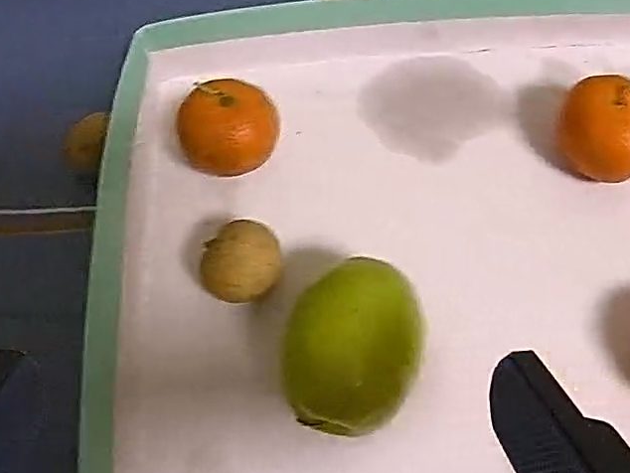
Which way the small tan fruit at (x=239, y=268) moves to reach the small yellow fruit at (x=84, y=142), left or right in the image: left.
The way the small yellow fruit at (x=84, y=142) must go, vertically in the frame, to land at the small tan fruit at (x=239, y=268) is down.
